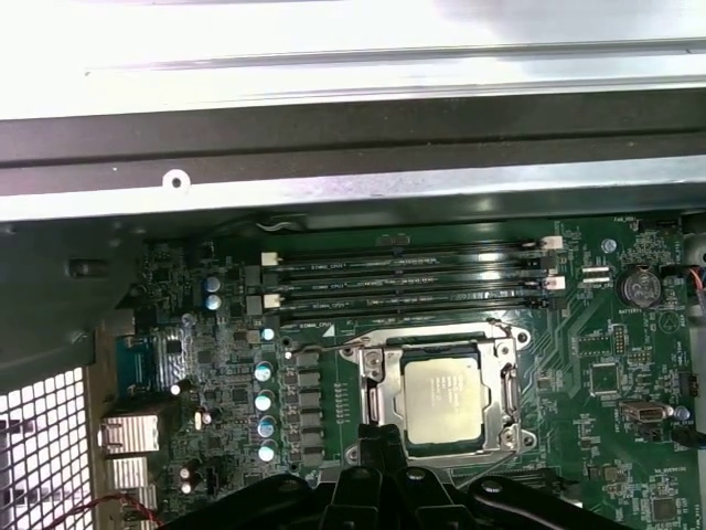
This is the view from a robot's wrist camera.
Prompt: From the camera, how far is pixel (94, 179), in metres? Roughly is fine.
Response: Looks like 0.08 m.

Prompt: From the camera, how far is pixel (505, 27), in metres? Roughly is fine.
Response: Depth: 0.26 m.

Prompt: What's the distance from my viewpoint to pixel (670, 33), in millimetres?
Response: Depth: 261 mm.

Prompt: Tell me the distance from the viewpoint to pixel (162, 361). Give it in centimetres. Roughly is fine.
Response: It's about 23 cm away.

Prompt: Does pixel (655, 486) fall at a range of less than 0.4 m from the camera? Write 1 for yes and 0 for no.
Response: 1

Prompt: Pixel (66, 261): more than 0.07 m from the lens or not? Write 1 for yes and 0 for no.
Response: 1

